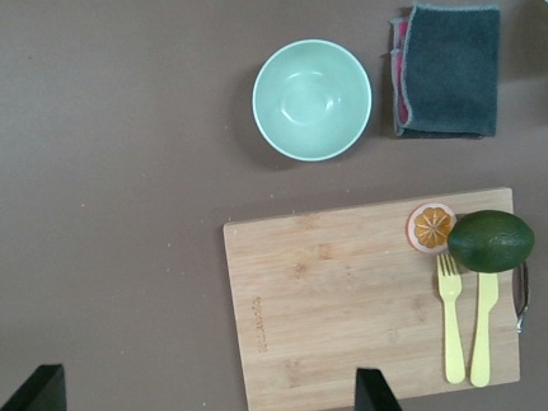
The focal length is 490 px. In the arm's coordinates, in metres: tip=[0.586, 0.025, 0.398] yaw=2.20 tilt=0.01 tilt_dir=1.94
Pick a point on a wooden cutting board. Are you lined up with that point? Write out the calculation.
Wooden cutting board: pixel (336, 294)
Where the gripper would land: (231, 211)
Offset right in the picture ~ 0.119 m
Offset up in the picture ~ -0.097 m
Picture right, in the arm's axes = (cos(yaw), sin(yaw)) = (cos(2.20), sin(2.20)) = (-0.589, 0.808)
Picture up, in the arm's axes = (-sin(yaw), cos(yaw)) = (-0.808, -0.589)
Move = offset right * picture right + offset up * picture up = 0.119 * (-0.589, 0.808) + (-0.097) * (-0.808, -0.589) = (0.008, 0.153) m
Goal = tip + move = (0.586, 0.025) + (0.008, 0.153) = (0.594, 0.178) m
Length of the move = sqrt(0.008**2 + 0.153**2) = 0.153 m
Lined up (within 0.02 m)? 0.153 >= 0.02, so no
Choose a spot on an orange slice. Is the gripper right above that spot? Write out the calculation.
Orange slice: pixel (431, 220)
Where the gripper would land: (231, 211)
Offset right in the picture ~ 0.225 m
Offset up in the picture ~ -0.013 m
Picture right, in the arm's axes = (cos(yaw), sin(yaw)) = (cos(2.20), sin(2.20)) = (-0.589, 0.808)
Picture up, in the arm's axes = (-sin(yaw), cos(yaw)) = (-0.808, -0.589)
Move = offset right * picture right + offset up * picture up = 0.225 * (-0.589, 0.808) + (-0.013) * (-0.808, -0.589) = (-0.122, 0.189) m
Goal = tip + move = (0.586, 0.025) + (-0.122, 0.189) = (0.464, 0.214) m
Length of the move = sqrt((-0.122)**2 + 0.189**2) = 0.225 m
Lined up (within 0.02 m)? 0.225 >= 0.02, so no
